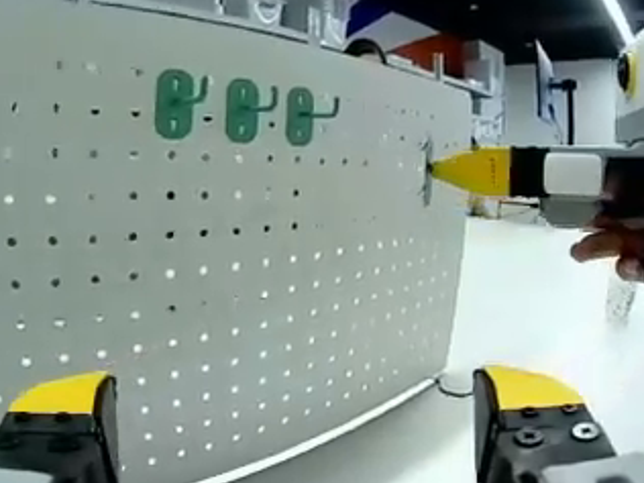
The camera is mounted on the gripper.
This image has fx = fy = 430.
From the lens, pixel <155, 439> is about 288 millimetres away.
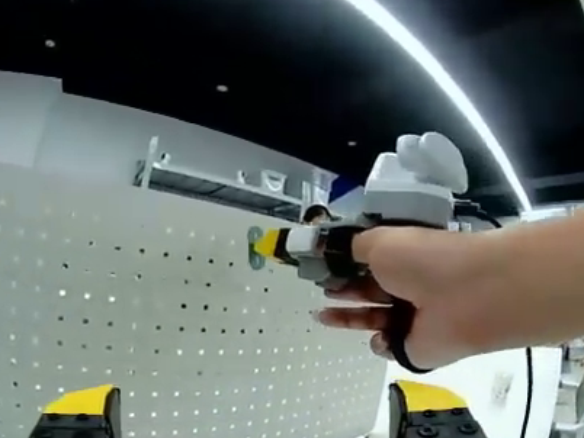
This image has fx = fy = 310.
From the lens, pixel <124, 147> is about 2528 millimetres away.
